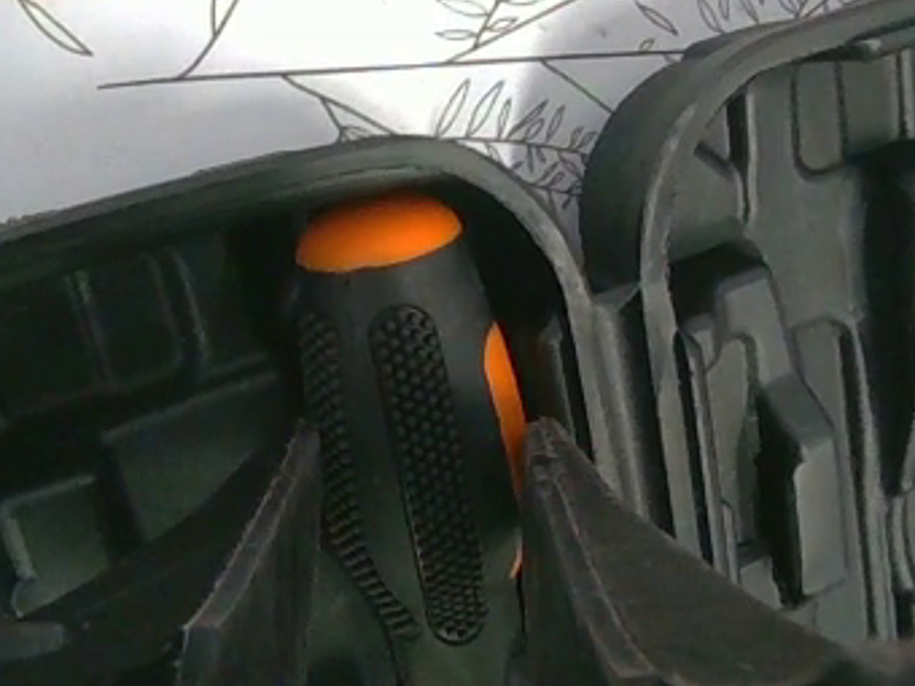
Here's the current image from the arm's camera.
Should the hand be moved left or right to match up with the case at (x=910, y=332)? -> Right.
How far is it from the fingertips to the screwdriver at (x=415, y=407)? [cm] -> 1.6 cm from the fingertips.
